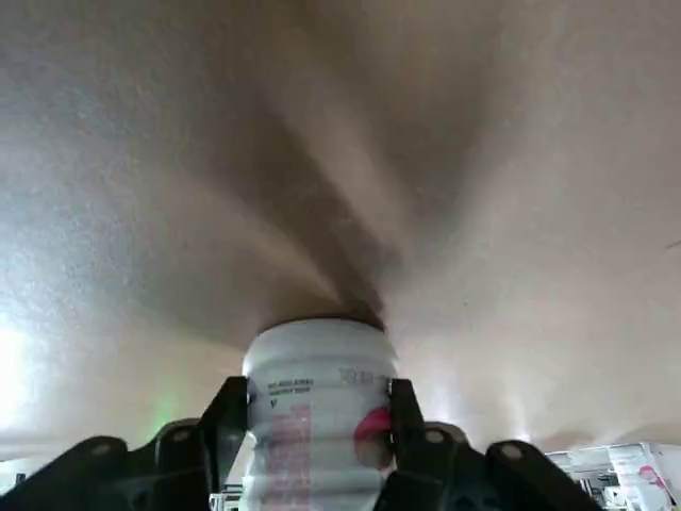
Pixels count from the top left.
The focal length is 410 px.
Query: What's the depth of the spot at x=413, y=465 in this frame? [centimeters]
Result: That's 9.1cm.
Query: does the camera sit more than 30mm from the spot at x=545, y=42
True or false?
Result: true
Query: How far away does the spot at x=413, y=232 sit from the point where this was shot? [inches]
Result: 4.3in, roughly.
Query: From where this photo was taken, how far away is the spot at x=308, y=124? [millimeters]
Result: Depth: 77mm.
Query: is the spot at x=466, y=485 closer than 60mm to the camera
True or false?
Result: false
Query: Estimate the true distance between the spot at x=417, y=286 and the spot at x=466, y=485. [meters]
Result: Approximately 0.059m.
